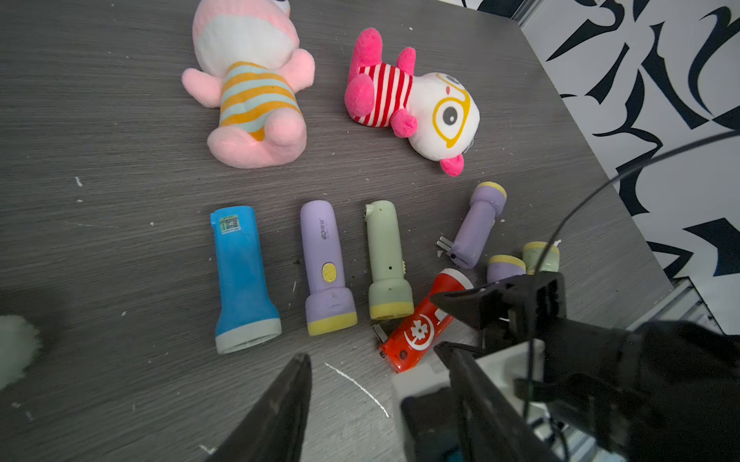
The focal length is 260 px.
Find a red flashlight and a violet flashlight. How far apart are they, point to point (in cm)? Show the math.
Red flashlight: at (412, 337), depth ≈ 24.6 cm
Violet flashlight: at (330, 302), depth ≈ 22.2 cm
Gap in the image plane ≈ 8.4 cm
Depth gap = 24.6 − 22.2 = 2.4 cm
Total distance = √(gap in the image plane² + depth gap²) = √(8.4² + 2.4²) = 8.7 cm
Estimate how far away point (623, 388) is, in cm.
13.0
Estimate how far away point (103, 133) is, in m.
0.245
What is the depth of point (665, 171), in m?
0.558
